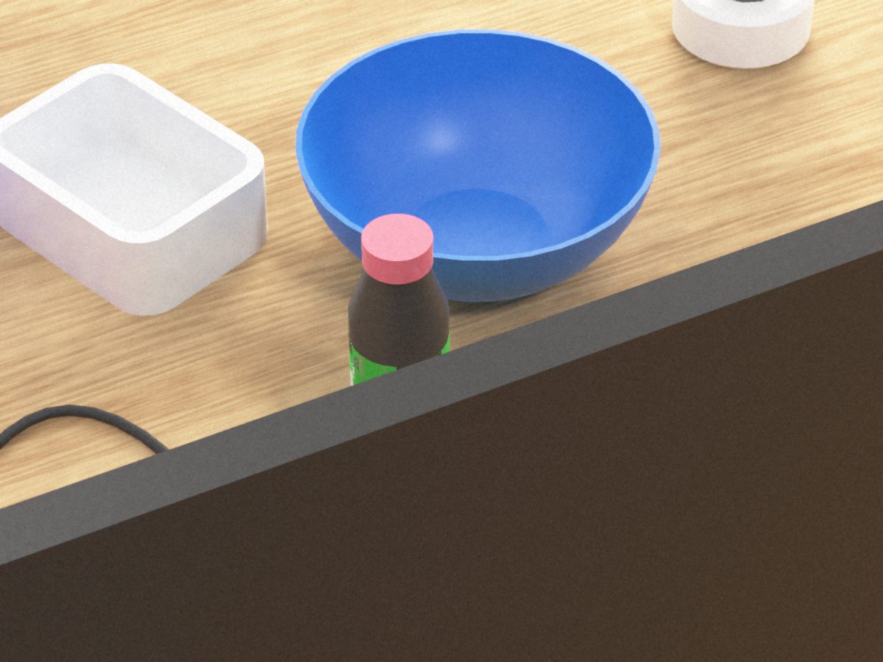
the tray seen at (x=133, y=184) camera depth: 1.4 m
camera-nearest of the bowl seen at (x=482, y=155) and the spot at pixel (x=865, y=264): the spot at pixel (x=865, y=264)
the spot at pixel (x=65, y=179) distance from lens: 1.4 m
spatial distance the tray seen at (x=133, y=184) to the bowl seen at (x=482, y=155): 0.2 m
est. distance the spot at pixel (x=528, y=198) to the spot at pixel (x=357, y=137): 0.1 m
